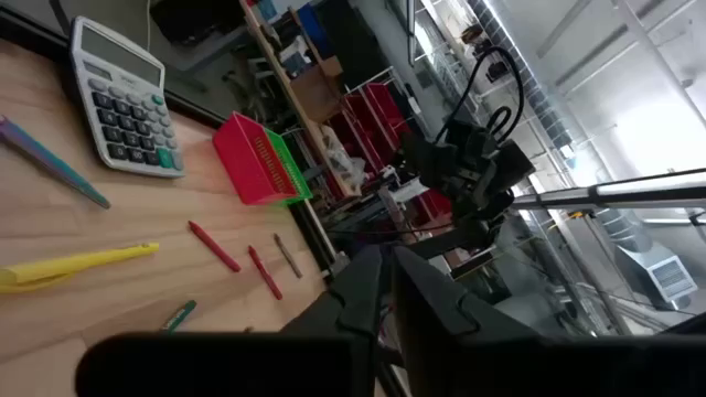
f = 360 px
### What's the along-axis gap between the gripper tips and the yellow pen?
8.2 centimetres

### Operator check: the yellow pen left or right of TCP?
left

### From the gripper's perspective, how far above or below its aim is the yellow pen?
5.5 centimetres down

